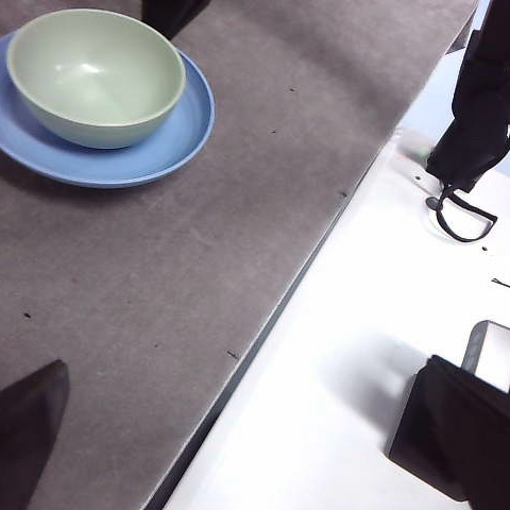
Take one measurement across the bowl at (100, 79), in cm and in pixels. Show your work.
True size: about 14.7 cm
Edge pixels: (19, 30), (166, 118)
Size in pixels = sqrt((166 - 19)^2 + (118 - 30)^2) = 171 px
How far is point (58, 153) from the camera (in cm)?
44.1
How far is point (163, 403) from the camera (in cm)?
34.9
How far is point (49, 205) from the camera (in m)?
0.418
